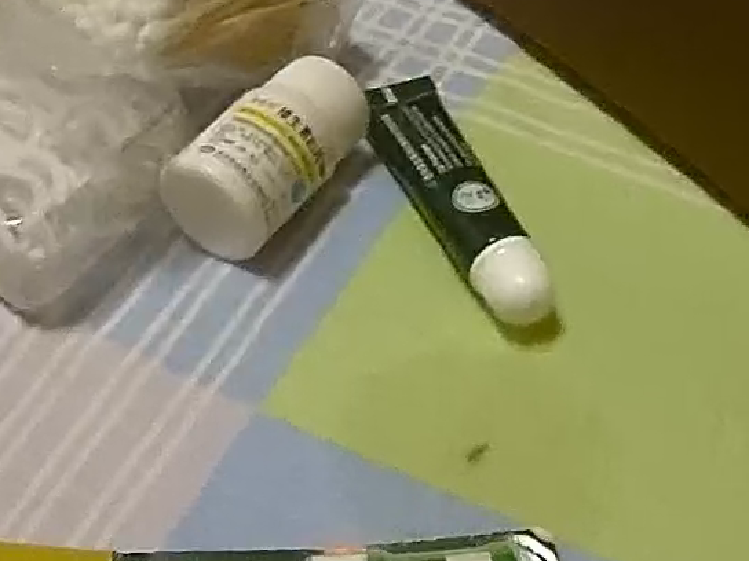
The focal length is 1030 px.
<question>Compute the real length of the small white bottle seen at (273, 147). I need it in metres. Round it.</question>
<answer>About 0.05 m, I think.</answer>
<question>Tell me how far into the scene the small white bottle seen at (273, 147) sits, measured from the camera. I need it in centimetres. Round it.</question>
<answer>Roughly 21 cm from the viewpoint.</answer>
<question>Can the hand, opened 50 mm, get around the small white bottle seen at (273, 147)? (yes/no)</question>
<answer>yes</answer>
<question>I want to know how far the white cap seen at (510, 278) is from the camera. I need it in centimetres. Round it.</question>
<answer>The depth is 20 cm.</answer>
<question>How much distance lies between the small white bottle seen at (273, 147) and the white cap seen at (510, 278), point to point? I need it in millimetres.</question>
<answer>Straight line: 56 mm.</answer>
